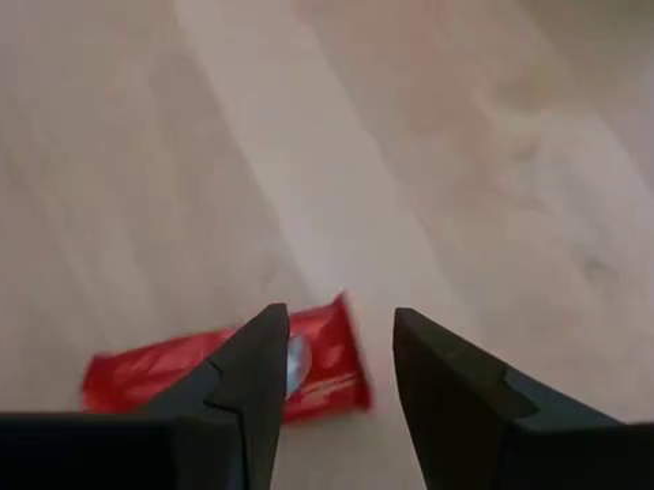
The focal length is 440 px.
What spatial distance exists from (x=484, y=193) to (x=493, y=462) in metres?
0.12

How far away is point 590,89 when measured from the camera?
191 mm

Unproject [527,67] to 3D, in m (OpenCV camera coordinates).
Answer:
(0.084, -0.075, 0.189)

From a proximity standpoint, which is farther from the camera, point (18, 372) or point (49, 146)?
point (49, 146)

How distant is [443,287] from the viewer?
0.15m

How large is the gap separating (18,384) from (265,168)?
10.3 cm

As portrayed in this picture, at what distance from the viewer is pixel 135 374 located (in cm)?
11.9

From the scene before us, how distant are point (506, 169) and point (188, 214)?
120 millimetres

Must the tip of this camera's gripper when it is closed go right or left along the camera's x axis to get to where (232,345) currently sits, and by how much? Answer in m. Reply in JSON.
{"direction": "left", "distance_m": 0.022}

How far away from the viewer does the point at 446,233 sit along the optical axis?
0.526 feet

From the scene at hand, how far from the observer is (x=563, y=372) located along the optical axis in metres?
0.15

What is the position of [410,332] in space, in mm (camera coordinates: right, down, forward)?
(17, 18, 93)

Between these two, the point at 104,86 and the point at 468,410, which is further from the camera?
the point at 104,86

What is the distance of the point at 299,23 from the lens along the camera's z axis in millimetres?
178

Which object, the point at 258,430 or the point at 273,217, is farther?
the point at 273,217

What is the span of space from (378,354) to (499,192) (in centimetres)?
7.8

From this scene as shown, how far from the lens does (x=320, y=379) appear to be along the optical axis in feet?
0.41

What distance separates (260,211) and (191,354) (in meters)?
0.05

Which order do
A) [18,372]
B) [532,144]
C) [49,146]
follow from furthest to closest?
1. [532,144]
2. [49,146]
3. [18,372]

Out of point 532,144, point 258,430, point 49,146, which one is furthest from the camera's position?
point 532,144

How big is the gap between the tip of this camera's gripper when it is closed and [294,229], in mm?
52

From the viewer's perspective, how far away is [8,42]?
0.16 m

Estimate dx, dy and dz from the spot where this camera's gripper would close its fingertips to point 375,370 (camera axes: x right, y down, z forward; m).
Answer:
(0.010, 0.021, 0.033)

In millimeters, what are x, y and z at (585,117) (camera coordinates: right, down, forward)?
(106, -52, 186)

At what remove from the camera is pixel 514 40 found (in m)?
0.19

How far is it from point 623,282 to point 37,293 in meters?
0.20

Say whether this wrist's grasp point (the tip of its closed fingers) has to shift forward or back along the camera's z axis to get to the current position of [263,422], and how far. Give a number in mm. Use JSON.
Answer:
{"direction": "back", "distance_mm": 38}
